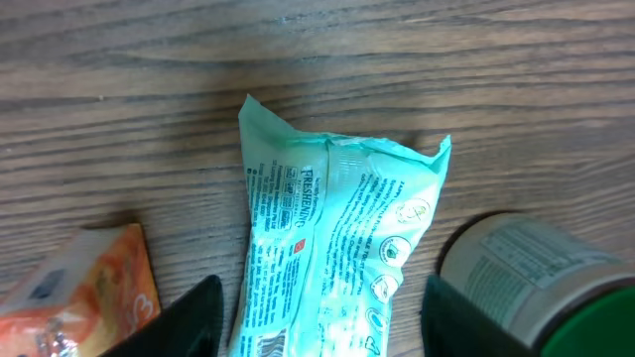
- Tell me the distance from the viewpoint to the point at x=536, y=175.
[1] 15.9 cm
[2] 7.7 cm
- [1]
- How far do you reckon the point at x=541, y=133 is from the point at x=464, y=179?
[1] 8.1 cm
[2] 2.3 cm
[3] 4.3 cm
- [3]
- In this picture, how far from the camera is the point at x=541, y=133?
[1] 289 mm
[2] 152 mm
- [2]
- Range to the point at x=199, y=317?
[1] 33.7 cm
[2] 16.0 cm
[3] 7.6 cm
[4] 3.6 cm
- [3]
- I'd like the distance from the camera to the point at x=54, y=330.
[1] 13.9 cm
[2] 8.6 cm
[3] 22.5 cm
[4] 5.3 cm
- [2]
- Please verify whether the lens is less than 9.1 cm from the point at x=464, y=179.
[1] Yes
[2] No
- [2]
